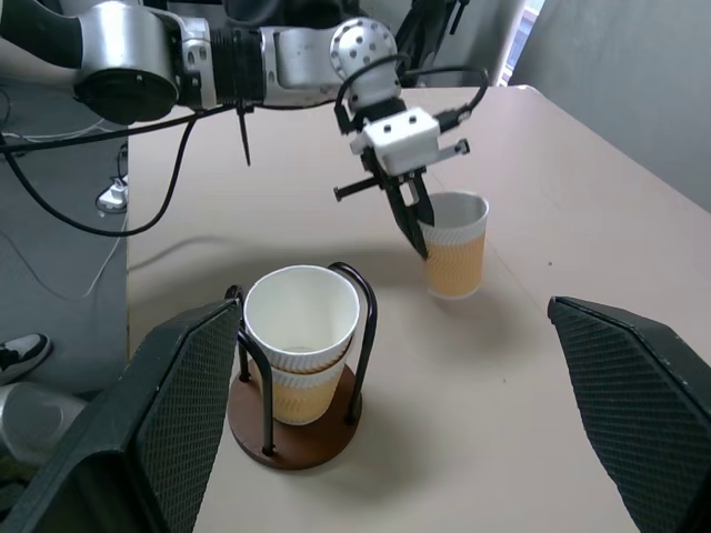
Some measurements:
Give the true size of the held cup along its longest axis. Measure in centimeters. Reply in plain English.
Maybe 10cm.
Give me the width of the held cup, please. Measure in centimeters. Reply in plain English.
5cm or so.
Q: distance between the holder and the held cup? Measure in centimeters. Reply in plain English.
Around 21cm, point to point.
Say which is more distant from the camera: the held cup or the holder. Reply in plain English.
It's the held cup.
